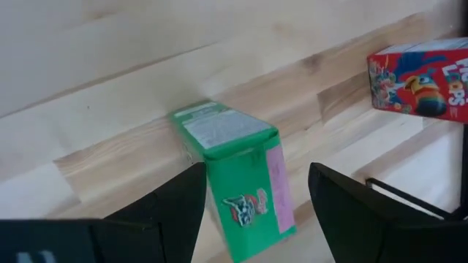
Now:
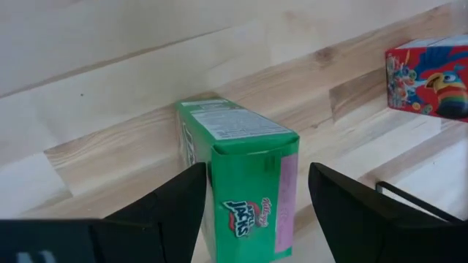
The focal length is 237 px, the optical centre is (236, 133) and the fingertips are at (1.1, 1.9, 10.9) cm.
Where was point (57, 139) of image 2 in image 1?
[65, 149]
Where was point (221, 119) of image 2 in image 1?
[209, 126]
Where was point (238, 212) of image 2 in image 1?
[237, 205]
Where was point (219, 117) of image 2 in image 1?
[207, 124]
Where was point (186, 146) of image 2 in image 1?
[185, 152]
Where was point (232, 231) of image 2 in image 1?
[236, 222]
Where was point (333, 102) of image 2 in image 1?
[321, 105]
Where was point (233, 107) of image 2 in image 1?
[221, 110]
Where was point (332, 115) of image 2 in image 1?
[321, 117]
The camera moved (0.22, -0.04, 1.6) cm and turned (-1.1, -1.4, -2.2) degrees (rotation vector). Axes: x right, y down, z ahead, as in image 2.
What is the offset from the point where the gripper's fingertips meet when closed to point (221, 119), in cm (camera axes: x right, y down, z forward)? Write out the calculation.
Match in image 1: (209, 126)
Lens distortion: small
Without the rotation = (209, 126) rotated by (1.1, 1.4, 2.2) degrees = (215, 121)
Disparity in x = 215 - 221 = -6 px, too small to triangulate
Depth by eye ~ 13.4 cm
Right of the camera = (x - centre x) * depth / focal length = (221 - 236) * 13.4 / 237 = -0.8 cm
Down from the camera = (y - centre y) * depth / focal length = (119 - 133) * 13.4 / 237 = -0.8 cm
From the fingertips = (right, down, depth) - fingertips = (-0.8, -0.8, 13.4) - (1.1, 1.9, 10.9) = (-1.9, -2.7, 2.5) cm
If I closed now, would that point be between the fingertips? no
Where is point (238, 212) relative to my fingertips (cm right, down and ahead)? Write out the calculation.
Match in image 1: (237, 205)
Lens distortion: small, but there's too little parallax to triangulate reliably
Depth by eye ~ 10.5 cm
Right of the camera = (x - centre x) * depth / focal length = (238 - 236) * 10.5 / 237 = 0.1 cm
Down from the camera = (y - centre y) * depth / focal length = (212 - 133) * 10.5 / 237 = 3.5 cm
From the fingertips = (right, down, depth) - fingertips = (0.1, 3.5, 10.5) - (1.1, 1.9, 10.9) = (-1.0, 1.6, -0.4) cm
If I closed now, would that point be between the fingertips? maybe
